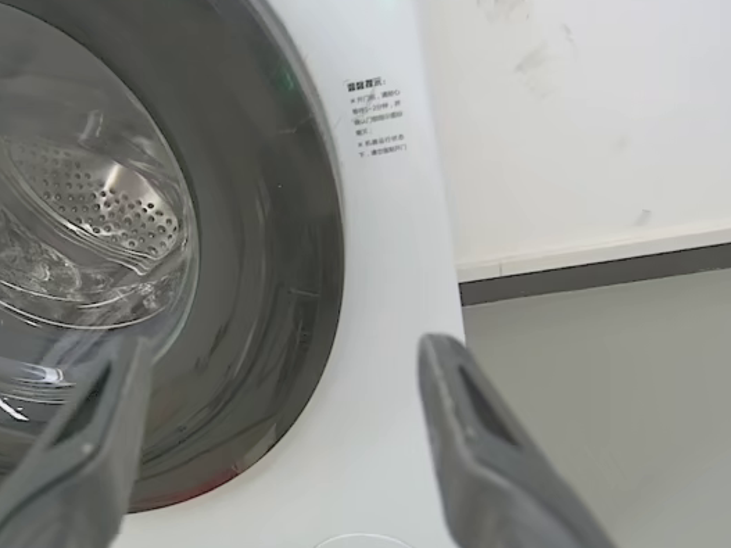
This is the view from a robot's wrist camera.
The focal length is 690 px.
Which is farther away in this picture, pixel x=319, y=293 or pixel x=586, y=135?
Pixel x=586, y=135 is farther.
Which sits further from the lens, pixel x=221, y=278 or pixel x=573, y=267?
I'd go with pixel x=573, y=267.
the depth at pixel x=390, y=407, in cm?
Depth: 52.7 cm.
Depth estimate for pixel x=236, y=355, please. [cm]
Roughly 46.1 cm.
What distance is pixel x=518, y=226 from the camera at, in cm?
Looks like 111.2 cm.
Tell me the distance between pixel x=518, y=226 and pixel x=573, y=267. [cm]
Around 11.3 cm.
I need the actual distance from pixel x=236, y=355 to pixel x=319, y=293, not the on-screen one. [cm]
My estimate is 8.5 cm.
